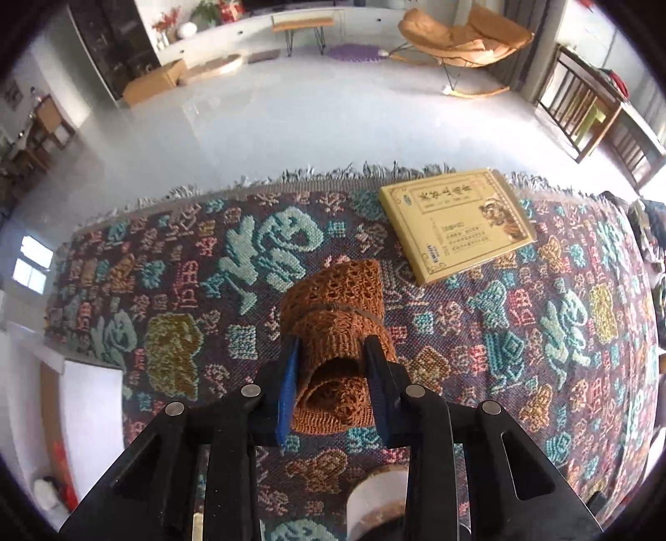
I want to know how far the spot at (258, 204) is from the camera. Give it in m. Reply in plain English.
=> Along the camera's viewing axis, the spot at (258, 204) is 0.313 metres out.
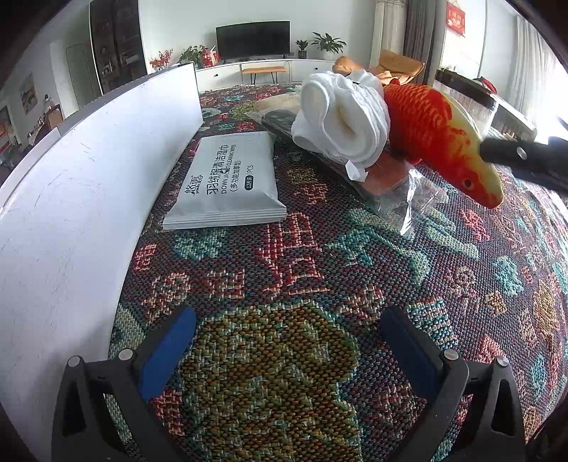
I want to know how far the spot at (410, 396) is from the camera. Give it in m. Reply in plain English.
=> Along the camera's viewing axis, the spot at (410, 396) is 0.081 metres out.
